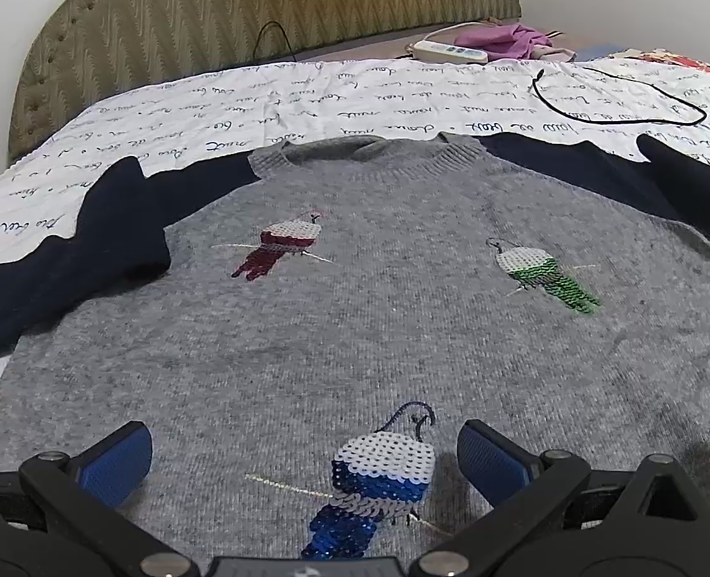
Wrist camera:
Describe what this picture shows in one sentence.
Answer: A gripper is positioned over a grey knit sweater with dark sleeves and sequined fishing-float-like designs, spread out on a bed with a padded headboard.
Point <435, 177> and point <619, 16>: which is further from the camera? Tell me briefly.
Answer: Farther: point <619, 16>
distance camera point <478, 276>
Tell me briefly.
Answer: Roughly 245 millimetres.
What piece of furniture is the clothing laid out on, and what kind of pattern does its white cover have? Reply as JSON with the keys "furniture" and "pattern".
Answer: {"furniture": "bed", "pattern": "handwriting-style script"}
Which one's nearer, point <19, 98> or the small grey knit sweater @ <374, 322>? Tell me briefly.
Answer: The small grey knit sweater @ <374, 322> is closer.
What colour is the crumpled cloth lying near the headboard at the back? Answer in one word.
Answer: Pink
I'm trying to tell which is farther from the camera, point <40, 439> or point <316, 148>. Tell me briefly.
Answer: That would be point <316, 148>.
